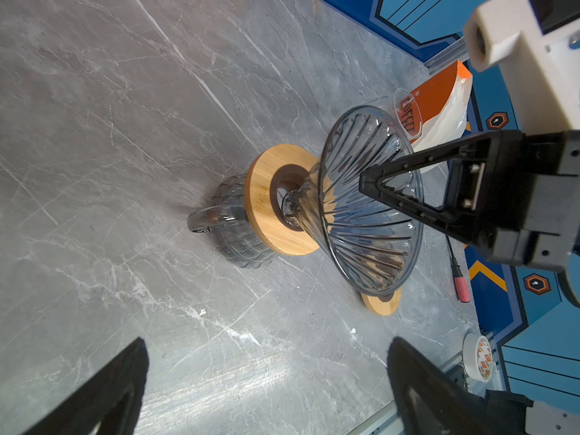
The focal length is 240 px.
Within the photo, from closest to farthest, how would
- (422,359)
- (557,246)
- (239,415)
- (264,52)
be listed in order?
(422,359) < (557,246) < (239,415) < (264,52)

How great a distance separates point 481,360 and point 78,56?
915mm

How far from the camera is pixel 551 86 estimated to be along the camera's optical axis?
0.465 feet

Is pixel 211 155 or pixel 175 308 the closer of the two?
pixel 175 308

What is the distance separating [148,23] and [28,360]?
0.340 metres

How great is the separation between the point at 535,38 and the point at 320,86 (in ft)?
1.118

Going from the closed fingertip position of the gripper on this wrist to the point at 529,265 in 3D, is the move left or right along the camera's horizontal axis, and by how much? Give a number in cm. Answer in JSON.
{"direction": "right", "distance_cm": 13.4}

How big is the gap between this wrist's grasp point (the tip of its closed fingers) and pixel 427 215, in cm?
14.6

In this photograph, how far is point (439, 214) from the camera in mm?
177

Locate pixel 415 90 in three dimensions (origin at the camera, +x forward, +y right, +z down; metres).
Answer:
(0.572, 0.280, -0.268)

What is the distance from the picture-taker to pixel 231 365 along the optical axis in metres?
0.277

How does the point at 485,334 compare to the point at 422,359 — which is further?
the point at 485,334

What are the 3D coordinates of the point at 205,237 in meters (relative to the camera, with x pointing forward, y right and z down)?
(0.280, -0.101, 0.022)

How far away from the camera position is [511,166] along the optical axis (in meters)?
0.152

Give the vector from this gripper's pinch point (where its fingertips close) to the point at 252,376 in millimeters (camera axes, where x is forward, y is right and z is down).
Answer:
(196, -37, 128)

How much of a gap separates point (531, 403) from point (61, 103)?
0.701 metres

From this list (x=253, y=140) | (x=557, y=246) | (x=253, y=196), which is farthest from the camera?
(x=253, y=140)

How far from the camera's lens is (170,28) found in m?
0.290

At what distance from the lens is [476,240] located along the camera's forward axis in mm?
163

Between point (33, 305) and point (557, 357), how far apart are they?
3.153 feet

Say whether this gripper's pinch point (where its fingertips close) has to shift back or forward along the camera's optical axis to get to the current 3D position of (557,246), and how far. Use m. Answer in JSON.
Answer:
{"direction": "forward", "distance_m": 0.039}

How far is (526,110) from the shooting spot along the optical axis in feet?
0.531

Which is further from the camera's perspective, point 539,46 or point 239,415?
point 239,415

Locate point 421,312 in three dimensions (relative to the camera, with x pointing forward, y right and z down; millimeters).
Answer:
(526, 264, 180)

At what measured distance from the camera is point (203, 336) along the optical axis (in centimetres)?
26.3

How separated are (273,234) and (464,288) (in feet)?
1.979

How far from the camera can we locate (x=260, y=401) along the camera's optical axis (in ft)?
0.958
